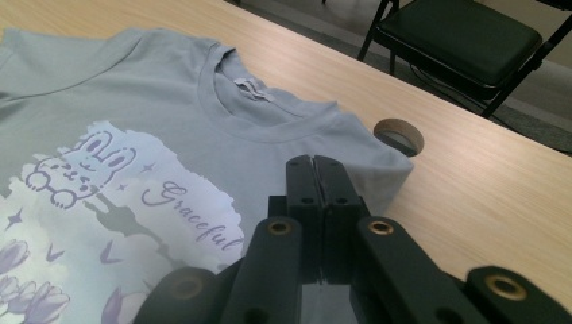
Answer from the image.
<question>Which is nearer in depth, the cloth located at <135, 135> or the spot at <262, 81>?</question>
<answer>The cloth located at <135, 135>.</answer>
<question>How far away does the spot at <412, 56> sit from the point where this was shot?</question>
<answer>0.836 metres.</answer>
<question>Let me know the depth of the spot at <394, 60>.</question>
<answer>1.264 metres.</answer>
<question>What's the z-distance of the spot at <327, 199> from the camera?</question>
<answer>0.083 metres.</answer>
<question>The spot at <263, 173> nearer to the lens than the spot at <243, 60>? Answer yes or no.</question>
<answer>Yes.</answer>
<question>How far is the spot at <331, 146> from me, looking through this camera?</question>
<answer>0.269 metres.</answer>
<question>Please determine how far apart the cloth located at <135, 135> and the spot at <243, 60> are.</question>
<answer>0.150 metres.</answer>
